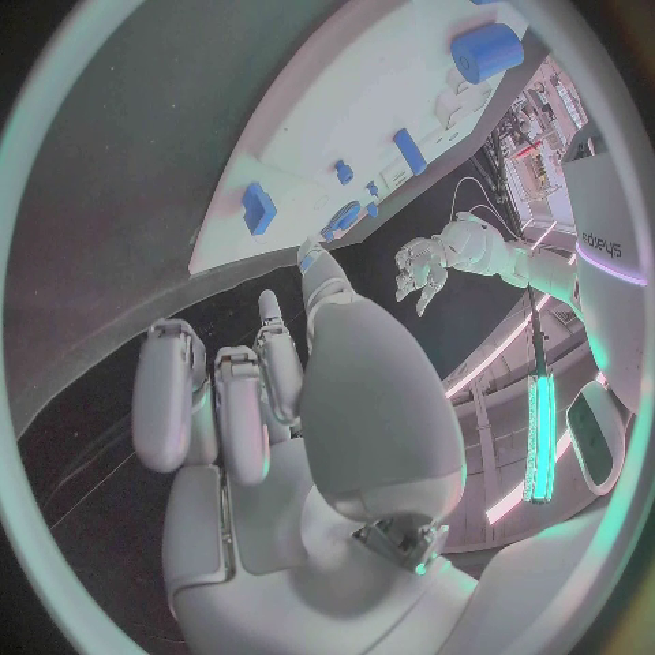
**Which has the larger distance to the camera, the point at <205, 242> or the point at <264, 152>? Answer in a sentence.**
The point at <205, 242> sits farther back.

**How far is the point at <268, 281> from where the picture was taken? (in meters) Answer in a sentence.**
It's 0.864 metres away.

**camera to the point at <167, 227> distance pls
(in meters) Tell me briefly.**
About 0.087 metres.

**Checking: how far is the point at <158, 274> from the point at <264, 152>? (in meters) Tell me briefly.**
Approximately 0.116 metres.

**Identify the one closer to the camera: the point at <470, 296> or the point at <158, 274>. Answer in a sentence.**
The closer one is the point at <158, 274>.

**What depth does the camera see the point at <319, 157> at? (in meters) Answer in a sentence.**
The camera is 0.107 metres from the point at <319, 157>.

